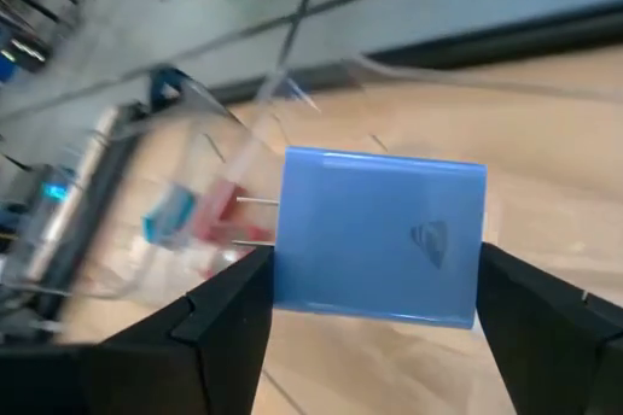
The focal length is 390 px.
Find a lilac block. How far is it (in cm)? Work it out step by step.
Position in the image: (378, 241)
Opposite edges: (278, 227), (481, 247)
Span in pixels = √((481 - 278)² + (247 - 227)²) = 204 px
Real span ≈ 5.3 cm
Depth = focal length × real span / span in pixels = 390 × 5.3 / 204 = 10.1 cm
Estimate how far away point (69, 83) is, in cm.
438.1
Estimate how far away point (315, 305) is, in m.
0.10
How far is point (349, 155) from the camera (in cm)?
10.6
